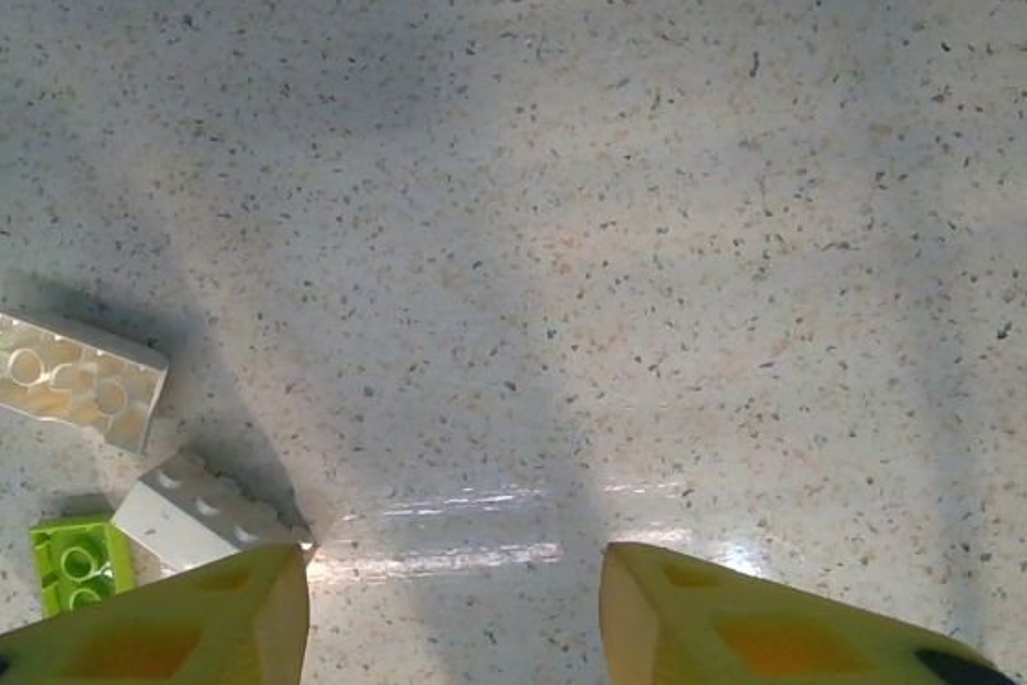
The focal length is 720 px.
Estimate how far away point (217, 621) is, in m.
0.069
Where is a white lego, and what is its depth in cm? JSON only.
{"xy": [61, 370], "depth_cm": 24.4}
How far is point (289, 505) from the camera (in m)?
0.265
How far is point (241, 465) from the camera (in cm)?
26.5
